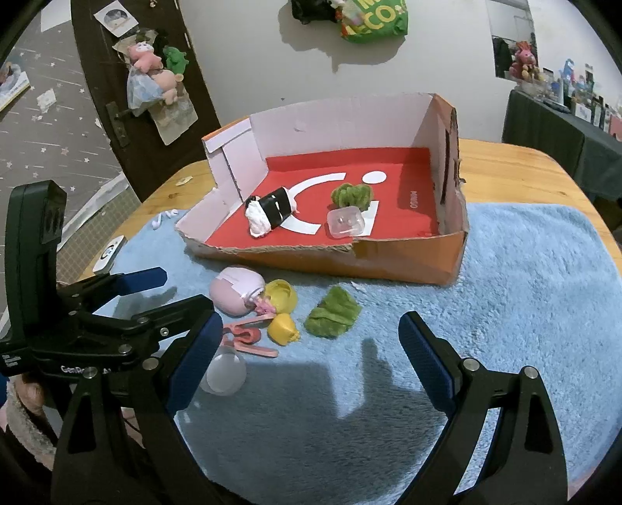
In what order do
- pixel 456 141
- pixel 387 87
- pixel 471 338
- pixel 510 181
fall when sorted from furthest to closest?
pixel 387 87 > pixel 510 181 > pixel 456 141 > pixel 471 338

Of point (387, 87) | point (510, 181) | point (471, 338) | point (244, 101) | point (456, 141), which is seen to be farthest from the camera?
point (244, 101)

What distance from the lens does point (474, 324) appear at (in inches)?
5.25

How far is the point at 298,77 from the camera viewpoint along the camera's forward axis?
1.109 m

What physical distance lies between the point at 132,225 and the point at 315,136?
0.451 m

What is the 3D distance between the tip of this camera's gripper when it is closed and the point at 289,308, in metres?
0.055

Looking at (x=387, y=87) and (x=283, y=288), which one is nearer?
(x=283, y=288)

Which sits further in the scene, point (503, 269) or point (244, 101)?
point (244, 101)

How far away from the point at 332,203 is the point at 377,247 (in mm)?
149

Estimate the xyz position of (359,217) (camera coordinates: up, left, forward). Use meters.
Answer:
(0.029, -0.048, 0.225)

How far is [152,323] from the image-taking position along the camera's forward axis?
0.102m

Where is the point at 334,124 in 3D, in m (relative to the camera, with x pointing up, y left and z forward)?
(0.172, -0.035, 0.304)

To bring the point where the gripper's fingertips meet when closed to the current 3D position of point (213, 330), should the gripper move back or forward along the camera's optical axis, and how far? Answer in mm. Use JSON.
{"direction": "back", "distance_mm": 35}

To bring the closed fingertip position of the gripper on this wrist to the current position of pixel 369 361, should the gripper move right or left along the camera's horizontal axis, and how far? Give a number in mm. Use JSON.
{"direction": "right", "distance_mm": 38}

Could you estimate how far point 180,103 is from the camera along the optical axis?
109.3 cm

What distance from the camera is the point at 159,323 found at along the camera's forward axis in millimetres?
106

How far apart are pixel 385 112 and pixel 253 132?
8.04 inches

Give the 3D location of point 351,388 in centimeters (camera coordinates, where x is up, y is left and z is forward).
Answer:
(-8.9, -2.6, 13.1)

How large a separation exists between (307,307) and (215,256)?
11.6 cm

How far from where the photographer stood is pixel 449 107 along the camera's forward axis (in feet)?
0.466

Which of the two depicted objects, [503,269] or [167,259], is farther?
[167,259]

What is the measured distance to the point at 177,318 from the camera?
115 mm

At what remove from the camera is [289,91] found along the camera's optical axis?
1.188m

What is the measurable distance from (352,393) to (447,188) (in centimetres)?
21.1

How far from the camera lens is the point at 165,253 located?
11.85 inches

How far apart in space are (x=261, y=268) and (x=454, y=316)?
175 millimetres

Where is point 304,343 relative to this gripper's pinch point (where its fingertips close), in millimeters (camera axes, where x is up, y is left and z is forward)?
(-33, 4, 34)
